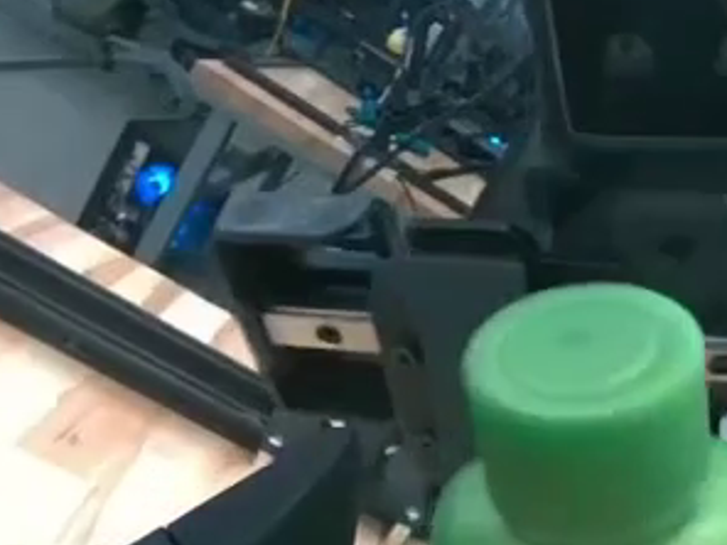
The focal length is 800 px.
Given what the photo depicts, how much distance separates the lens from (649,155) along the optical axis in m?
0.14

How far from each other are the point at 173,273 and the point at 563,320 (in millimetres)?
2184

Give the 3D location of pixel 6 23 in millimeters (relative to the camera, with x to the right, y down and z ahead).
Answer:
(-1779, -1261, 4428)

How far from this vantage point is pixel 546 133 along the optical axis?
0.15 m

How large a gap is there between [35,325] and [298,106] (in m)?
1.45

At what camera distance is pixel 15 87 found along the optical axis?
3693 mm

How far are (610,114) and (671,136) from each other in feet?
0.04

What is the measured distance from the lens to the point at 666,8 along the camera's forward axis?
0.12m

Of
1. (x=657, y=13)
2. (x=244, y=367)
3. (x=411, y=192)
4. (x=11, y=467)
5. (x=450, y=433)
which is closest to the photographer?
(x=657, y=13)

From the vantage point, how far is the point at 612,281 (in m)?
0.14

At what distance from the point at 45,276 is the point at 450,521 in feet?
1.86

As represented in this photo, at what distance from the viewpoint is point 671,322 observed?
2.98 inches

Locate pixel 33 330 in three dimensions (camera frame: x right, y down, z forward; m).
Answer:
(-0.212, 0.039, 0.561)

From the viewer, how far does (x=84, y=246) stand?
0.71 meters

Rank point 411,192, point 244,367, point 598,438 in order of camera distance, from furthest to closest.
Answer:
point 411,192 → point 244,367 → point 598,438

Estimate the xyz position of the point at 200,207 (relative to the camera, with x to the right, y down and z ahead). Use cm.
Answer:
(-40.6, -16.5, 214.9)

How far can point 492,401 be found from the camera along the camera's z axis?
0.07 metres

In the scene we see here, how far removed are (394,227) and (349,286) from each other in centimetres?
1.5

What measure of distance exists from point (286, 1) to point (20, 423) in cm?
411.6

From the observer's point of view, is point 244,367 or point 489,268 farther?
point 244,367

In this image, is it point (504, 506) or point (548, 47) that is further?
point (548, 47)

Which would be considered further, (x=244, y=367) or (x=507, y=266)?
(x=244, y=367)

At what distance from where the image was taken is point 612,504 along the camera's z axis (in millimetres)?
72
